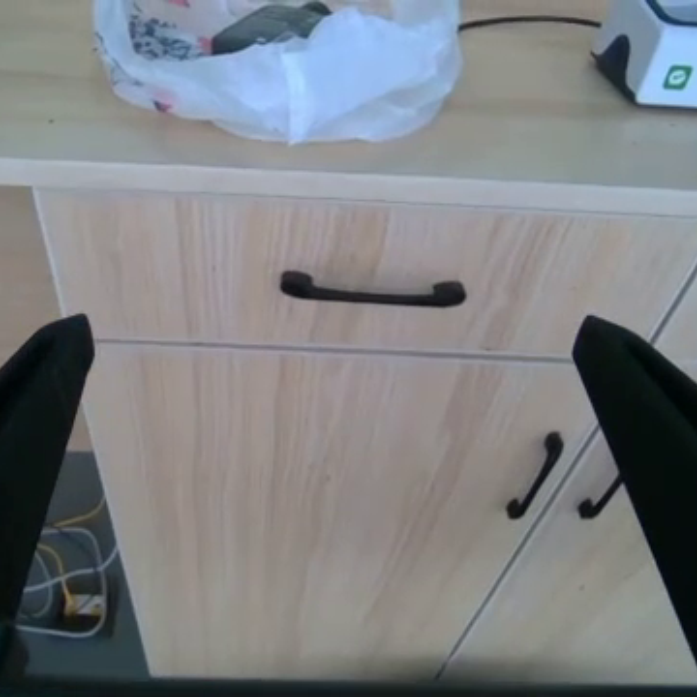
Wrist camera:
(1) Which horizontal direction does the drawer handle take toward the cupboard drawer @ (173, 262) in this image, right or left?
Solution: Left.
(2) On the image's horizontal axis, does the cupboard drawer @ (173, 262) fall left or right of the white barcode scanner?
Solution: Left.
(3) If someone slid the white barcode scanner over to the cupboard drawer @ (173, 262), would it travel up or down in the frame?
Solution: Down.
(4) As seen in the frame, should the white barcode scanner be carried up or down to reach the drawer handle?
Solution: Down.
